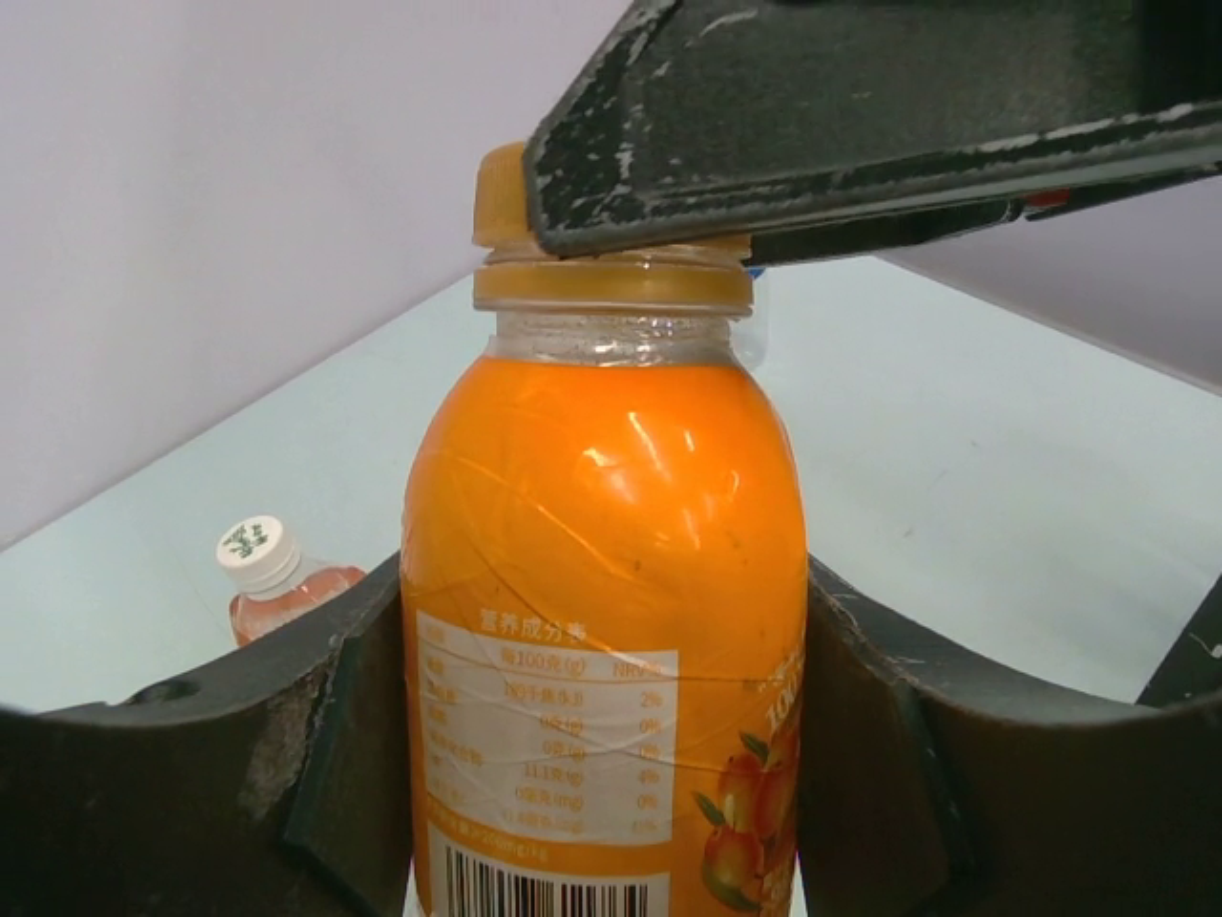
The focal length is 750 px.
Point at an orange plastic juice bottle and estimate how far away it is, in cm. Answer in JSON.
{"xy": [604, 554], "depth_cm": 8.7}
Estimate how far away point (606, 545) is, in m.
0.088
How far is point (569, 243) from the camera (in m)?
0.088
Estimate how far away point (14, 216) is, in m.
0.534
